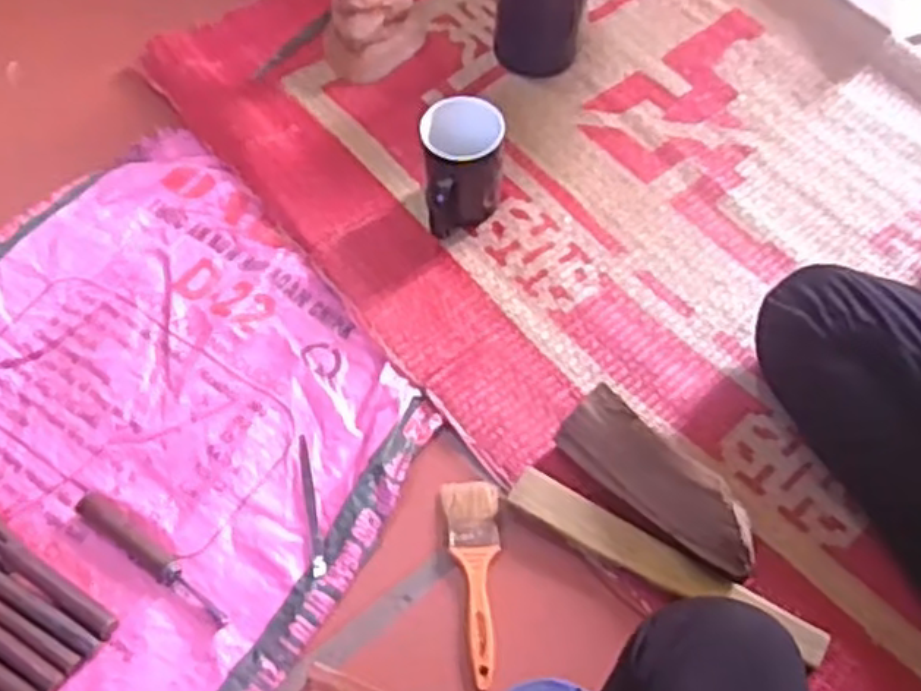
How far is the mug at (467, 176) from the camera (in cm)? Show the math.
Edges: (459, 95), (472, 230)
Physical size ≈ 13.4 cm
Apparent size = sqrt((472 - 459)^2 + (230 - 95)^2) = 136 px
Focal length ≈ 930 px
Distance from the camera = focal length * physical size / apparent size = 930 * 13.4 / 136 = 91.6 cm
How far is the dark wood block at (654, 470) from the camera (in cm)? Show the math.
Edges: (566, 417), (753, 564)
Physical size ≈ 20.2 cm
Apparent size = sqrt((753 - 566)^2 + (564 - 417)^2) = 238 px
Distance from the camera = focal length * physical size / apparent size = 930 * 20.2 / 238 = 78.9 cm
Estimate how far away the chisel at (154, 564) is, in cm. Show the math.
Edges: (81, 497), (226, 616)
Physical size ≈ 16.0 cm
Apparent size = sqrt((226 - 81)^2 + (616 - 497)^2) = 188 px
Distance from the camera = focal length * physical size / apparent size = 930 * 16.0 / 188 = 79.1 cm
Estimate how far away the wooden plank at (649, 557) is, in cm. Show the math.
Edges: (514, 484), (824, 659)
Physical size ≈ 30.0 cm
Apparent size = sqrt((824 - 514)^2 + (659 - 484)^2) = 356 px
Distance from the camera = focal length * physical size / apparent size = 930 * 30.0 / 356 = 78.4 cm
